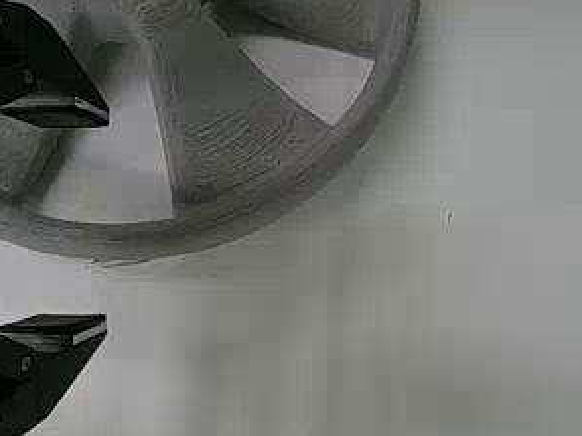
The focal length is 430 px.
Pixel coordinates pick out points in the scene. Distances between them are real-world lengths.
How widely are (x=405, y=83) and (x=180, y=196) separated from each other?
0.145m

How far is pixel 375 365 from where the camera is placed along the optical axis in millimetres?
227

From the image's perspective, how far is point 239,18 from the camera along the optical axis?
0.247 m

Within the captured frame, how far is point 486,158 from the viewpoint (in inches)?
9.72

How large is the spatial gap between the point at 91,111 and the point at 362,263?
0.153m

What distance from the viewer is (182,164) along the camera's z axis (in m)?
0.217

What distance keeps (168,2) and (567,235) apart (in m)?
0.247

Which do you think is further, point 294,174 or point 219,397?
point 219,397

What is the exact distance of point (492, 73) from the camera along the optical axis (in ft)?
0.838

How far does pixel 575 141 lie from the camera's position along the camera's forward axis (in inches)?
9.88

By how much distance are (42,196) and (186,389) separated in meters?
0.128

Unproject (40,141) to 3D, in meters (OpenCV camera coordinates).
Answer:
(-0.128, -0.039, 0.216)

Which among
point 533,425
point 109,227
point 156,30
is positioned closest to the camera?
point 109,227

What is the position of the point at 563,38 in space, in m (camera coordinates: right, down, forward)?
(0.168, -0.111, 0.261)

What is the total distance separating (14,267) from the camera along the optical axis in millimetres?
224

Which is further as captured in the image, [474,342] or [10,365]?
[474,342]

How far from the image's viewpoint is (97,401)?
0.712 feet

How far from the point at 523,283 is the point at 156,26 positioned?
0.774ft

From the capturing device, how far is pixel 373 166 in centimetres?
24.3

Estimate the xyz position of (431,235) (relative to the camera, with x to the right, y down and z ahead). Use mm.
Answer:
(78, 10, 238)

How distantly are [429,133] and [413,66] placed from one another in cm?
4.2

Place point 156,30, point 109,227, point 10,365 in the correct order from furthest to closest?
point 156,30
point 109,227
point 10,365
